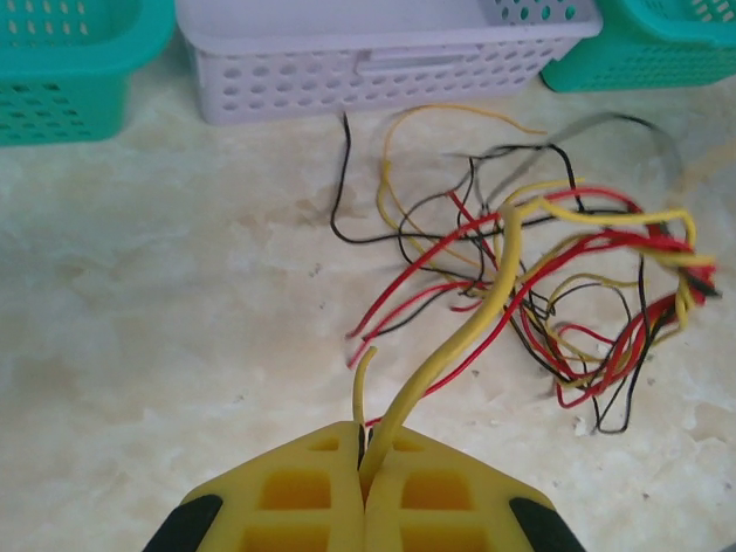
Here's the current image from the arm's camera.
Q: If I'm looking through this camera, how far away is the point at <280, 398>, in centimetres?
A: About 24.9 cm.
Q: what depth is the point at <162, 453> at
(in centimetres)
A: About 22.5 cm.
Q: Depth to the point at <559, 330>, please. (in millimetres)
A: About 313 mm.
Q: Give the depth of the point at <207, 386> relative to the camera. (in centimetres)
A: About 24.0 cm.
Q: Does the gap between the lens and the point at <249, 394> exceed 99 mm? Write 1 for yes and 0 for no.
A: 1
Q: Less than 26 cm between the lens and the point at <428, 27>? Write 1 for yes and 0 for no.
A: 0
